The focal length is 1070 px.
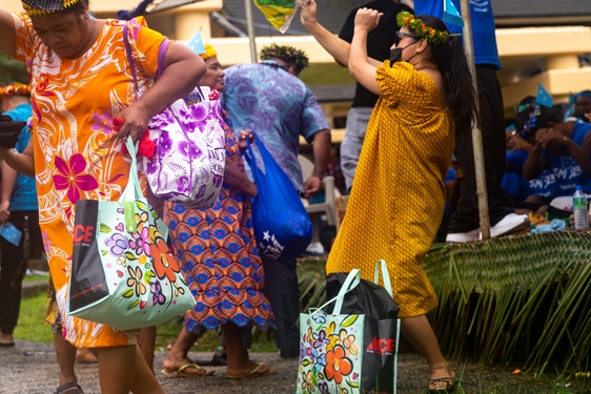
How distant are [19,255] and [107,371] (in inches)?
147

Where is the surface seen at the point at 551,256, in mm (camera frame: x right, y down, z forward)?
(1105, 259, 4603)

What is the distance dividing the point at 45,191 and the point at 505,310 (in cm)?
217

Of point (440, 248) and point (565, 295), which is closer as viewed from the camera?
point (565, 295)

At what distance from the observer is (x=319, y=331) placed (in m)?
4.46

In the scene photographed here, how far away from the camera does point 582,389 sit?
176 inches

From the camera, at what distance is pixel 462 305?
524 centimetres

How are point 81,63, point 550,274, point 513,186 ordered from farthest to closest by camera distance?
point 513,186
point 550,274
point 81,63

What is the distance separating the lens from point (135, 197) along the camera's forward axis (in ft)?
12.0

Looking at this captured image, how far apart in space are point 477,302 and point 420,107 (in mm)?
1065

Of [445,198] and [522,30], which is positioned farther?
[522,30]

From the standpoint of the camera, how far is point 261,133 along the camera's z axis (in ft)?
20.3

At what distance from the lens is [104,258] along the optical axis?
3464mm

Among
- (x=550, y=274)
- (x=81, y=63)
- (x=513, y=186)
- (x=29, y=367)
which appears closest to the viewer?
(x=81, y=63)

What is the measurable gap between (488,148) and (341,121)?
1710 centimetres

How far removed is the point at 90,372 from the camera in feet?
19.9

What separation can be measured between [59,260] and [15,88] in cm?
323

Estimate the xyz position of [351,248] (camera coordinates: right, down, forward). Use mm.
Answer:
(250, 228, 4741)

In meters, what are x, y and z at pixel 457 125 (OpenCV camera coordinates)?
(0.74, -0.32, 4.82)

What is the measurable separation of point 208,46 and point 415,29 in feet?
5.54

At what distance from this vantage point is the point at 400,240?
15.3 ft

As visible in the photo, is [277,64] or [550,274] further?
[277,64]

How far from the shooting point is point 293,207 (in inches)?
224
